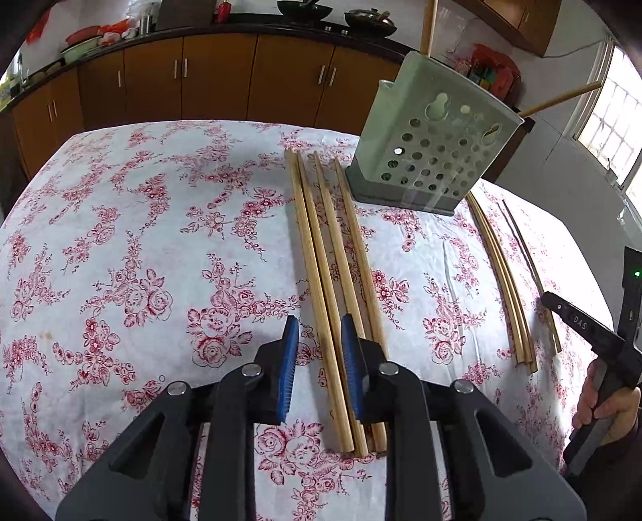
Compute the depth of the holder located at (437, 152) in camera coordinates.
18.1cm.
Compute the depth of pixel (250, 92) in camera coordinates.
102.7cm.
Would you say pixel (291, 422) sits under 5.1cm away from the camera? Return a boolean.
False
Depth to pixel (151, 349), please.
10.6cm.
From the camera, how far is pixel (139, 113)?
93.7cm.
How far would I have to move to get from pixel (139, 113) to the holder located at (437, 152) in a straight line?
155.7cm.
